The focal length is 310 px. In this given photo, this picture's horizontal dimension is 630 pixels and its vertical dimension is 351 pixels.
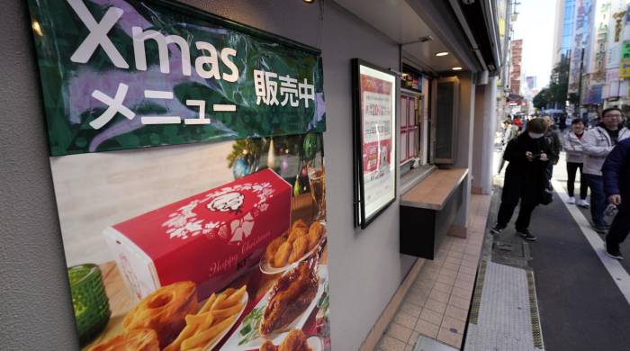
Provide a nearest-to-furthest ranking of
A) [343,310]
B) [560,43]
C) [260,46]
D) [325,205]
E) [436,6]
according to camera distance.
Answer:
1. [260,46]
2. [325,205]
3. [343,310]
4. [436,6]
5. [560,43]

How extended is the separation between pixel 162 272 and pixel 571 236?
5.86 meters

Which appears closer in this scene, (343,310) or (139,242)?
(139,242)

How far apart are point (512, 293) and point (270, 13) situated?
11.8 feet

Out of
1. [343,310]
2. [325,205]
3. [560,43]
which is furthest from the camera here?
[560,43]

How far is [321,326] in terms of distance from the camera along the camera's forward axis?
1761 mm

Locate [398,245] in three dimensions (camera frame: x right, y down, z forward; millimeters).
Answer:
(824, 690, 3047)

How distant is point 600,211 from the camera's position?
478 cm

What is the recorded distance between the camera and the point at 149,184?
90cm

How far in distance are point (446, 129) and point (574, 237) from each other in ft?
8.35

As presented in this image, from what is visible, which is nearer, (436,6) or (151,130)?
(151,130)

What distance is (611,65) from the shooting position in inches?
859

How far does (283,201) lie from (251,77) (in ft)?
1.78

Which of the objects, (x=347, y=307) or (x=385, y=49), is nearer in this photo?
(x=347, y=307)

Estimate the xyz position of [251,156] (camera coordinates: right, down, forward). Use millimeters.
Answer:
(-252, -77, 1225)

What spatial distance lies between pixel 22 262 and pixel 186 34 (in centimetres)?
74

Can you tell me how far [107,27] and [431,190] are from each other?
10.5 ft

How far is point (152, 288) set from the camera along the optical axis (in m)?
0.90

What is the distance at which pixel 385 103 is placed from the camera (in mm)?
2459

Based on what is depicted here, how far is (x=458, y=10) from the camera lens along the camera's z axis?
260cm

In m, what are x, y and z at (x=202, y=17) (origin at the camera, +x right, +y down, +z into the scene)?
(-0.37, -0.51, 1.00)

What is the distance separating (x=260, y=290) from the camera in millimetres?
1314

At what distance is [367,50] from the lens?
2.21 metres
